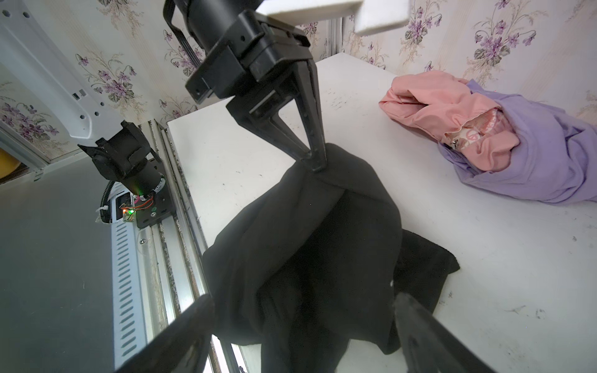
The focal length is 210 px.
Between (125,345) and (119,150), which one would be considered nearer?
(125,345)

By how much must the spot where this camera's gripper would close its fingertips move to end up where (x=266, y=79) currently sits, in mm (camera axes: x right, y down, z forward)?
(-23, -116, 45)

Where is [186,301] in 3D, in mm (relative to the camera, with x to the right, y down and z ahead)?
(-178, 169, 321)

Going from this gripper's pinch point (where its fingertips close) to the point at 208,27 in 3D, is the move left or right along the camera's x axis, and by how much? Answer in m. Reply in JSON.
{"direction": "left", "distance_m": 0.060}

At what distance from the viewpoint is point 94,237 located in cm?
40.9

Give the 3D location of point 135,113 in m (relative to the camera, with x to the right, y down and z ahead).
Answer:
(-0.512, -0.203, 0.643)

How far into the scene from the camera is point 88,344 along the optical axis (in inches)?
11.67

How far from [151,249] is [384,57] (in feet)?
2.790

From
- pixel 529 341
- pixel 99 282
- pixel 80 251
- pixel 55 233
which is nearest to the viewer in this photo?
pixel 529 341

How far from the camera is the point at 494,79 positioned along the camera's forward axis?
0.520 m

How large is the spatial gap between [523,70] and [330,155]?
1.952 feet

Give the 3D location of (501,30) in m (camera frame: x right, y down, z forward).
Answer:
(0.458, -0.333, 0.482)

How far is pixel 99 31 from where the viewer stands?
51.4 centimetres

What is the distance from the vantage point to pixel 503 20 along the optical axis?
0.474 metres

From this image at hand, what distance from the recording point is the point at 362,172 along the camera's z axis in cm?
18.5

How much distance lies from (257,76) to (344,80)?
2.172 feet

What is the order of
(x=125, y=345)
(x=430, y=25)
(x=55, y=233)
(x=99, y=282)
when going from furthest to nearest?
(x=430, y=25) > (x=55, y=233) > (x=99, y=282) > (x=125, y=345)

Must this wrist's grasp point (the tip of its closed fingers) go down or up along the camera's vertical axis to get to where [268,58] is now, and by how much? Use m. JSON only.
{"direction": "up", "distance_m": 0.116}

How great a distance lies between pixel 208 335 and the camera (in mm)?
90

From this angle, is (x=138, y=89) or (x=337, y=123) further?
(x=138, y=89)

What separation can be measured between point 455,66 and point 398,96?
19.1cm

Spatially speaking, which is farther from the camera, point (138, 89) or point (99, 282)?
point (138, 89)

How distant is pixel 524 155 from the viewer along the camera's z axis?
1.072 feet

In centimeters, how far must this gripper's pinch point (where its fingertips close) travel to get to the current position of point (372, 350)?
23.8

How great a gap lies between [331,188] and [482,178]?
1.019 ft

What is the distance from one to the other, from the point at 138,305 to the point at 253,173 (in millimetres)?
287

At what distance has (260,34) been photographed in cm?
11.2
